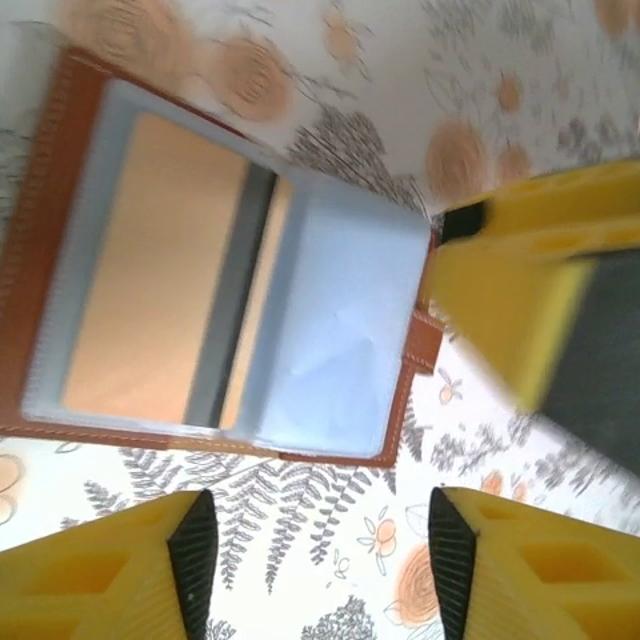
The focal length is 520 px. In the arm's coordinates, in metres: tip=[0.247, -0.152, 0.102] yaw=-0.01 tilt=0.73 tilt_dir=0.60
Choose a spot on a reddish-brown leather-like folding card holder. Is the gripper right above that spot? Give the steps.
Reddish-brown leather-like folding card holder: pixel (11, 287)
Spot straight below the gripper: (172, 423)
Error right in the picture ≈ -0.040 m
Error up in the picture ≈ 0.042 m
Picture right, in the arm's axes = (cos(yaw), sin(yaw)) = (cos(-0.01), sin(-0.01)) = (1.000, -0.010)
Picture up, in the arm's axes = (-sin(yaw), cos(yaw)) = (0.010, 1.000)
Move = error right × picture right + error up × picture up = -0.040 × (1.000, -0.010) + 0.042 × (0.010, 1.000) = (-0.040, 0.042) m
Goal = tip + move = (0.247, -0.152) + (-0.040, 0.042) = (0.207, -0.110) m
Distance to move = √((-0.040)² + 0.042²) = 0.058 m
Lined up (within 0.02 m)? 0.058 ≥ 0.02, so no
